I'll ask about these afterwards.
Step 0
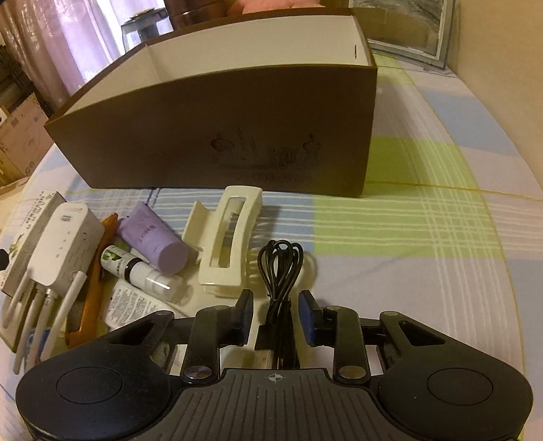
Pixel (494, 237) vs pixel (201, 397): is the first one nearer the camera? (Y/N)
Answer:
N
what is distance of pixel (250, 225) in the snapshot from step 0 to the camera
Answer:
195 mm
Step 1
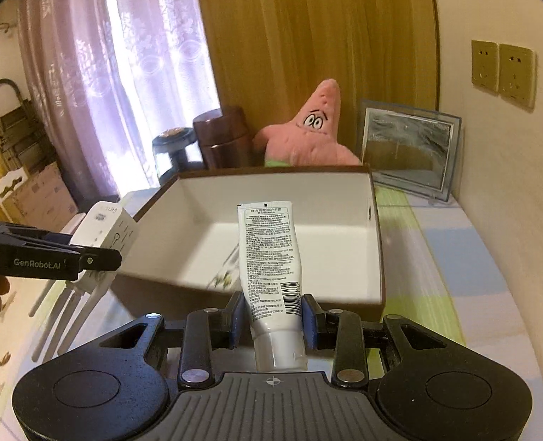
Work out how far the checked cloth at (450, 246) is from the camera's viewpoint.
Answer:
369 mm
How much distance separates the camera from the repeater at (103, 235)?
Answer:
198 mm
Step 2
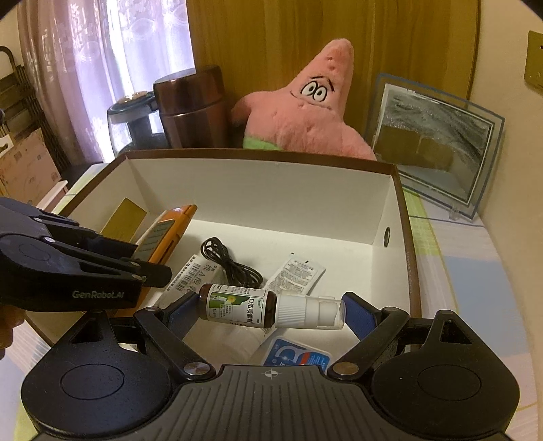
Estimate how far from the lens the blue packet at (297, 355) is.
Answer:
190 mm
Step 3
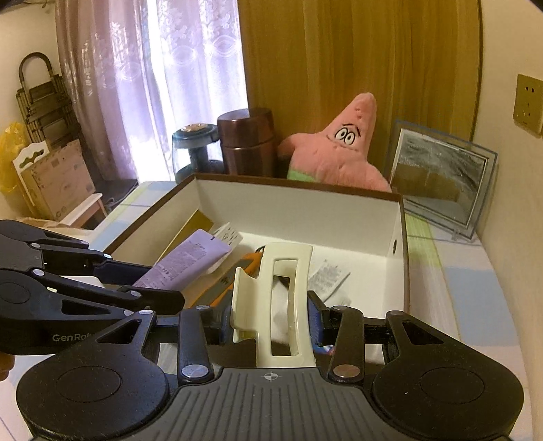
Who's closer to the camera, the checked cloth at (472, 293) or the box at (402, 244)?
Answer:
the box
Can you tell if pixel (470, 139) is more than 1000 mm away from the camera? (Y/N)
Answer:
N
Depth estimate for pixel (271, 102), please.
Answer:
504 mm
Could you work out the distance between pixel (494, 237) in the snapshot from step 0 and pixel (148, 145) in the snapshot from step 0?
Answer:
324 mm
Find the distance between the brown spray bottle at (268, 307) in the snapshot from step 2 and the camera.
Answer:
128 mm
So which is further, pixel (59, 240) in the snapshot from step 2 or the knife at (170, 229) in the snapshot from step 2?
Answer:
the knife at (170, 229) in the snapshot from step 2
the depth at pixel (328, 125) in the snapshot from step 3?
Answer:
505 mm
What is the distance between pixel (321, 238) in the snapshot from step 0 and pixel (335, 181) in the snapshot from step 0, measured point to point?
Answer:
48 mm
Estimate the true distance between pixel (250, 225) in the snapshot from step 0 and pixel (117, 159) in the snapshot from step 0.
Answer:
165 mm
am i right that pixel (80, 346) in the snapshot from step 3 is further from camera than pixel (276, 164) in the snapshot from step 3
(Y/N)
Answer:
N
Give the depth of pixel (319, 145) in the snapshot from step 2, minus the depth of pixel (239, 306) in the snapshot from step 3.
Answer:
189 mm
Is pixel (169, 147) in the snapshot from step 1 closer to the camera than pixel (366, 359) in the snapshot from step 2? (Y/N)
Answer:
N
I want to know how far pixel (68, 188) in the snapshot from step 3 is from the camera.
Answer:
1274 mm
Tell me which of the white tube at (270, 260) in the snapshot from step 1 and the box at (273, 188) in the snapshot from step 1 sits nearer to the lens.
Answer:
the white tube
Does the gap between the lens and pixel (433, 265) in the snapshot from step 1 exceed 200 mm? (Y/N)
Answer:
Y
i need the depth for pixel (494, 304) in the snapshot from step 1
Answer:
262 mm
